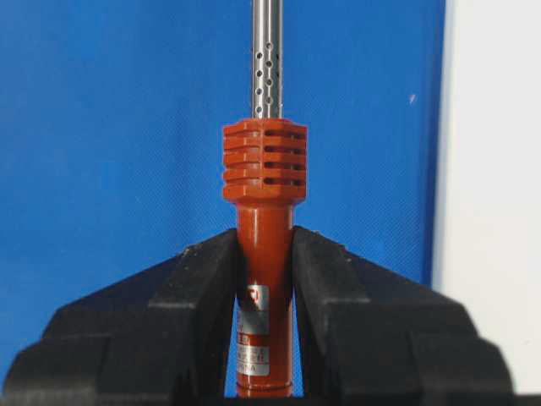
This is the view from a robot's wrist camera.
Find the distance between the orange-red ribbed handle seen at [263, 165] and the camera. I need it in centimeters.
around 15.0 centimeters
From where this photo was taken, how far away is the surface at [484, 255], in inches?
around 10.3 inches
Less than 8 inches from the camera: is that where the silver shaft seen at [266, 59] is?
yes
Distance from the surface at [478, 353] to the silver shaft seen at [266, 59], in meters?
around 0.109 meters
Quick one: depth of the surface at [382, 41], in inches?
around 10.8 inches
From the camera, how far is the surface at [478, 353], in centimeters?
around 7.4 centimeters
